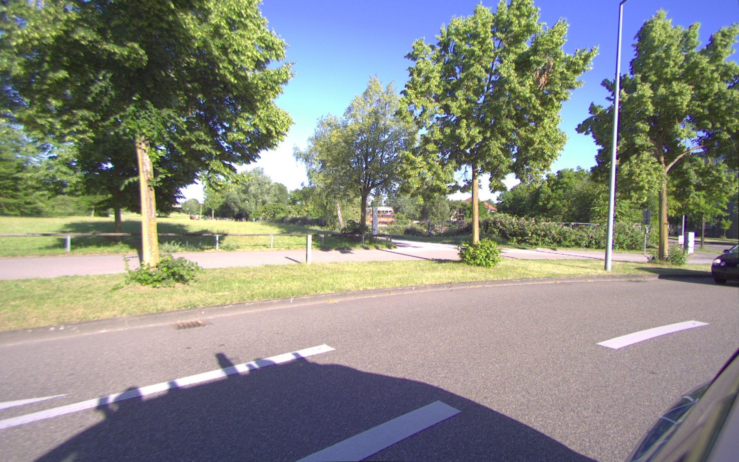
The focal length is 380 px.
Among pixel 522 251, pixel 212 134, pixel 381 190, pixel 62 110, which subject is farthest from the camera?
pixel 381 190

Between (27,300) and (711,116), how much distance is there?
869 inches

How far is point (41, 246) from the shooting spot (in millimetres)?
12600

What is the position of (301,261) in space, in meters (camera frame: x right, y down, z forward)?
(-1.98, 1.08, 12.13)

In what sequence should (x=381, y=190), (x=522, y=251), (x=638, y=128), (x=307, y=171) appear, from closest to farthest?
(x=638, y=128), (x=522, y=251), (x=381, y=190), (x=307, y=171)

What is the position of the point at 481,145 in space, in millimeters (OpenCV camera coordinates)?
(3882, -2593, 12646)

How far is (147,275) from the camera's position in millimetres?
7467

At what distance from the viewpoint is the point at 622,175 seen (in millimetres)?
15981

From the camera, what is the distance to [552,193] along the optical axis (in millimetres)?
61378

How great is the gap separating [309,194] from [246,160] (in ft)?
105

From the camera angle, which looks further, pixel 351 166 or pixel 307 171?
pixel 307 171

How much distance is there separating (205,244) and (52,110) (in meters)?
7.40

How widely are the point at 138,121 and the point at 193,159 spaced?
2.25 meters

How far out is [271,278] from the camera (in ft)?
30.3

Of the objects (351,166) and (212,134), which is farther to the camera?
(351,166)

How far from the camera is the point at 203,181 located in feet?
33.0

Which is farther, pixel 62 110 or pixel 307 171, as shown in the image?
pixel 307 171

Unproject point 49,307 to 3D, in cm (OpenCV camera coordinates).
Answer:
(-477, 119, 579)

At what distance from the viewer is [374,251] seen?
16.7 m

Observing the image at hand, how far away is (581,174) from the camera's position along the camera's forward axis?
60.6 m

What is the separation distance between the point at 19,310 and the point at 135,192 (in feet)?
29.6

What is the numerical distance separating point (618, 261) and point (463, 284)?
1108cm

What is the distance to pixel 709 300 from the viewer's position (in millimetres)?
8415
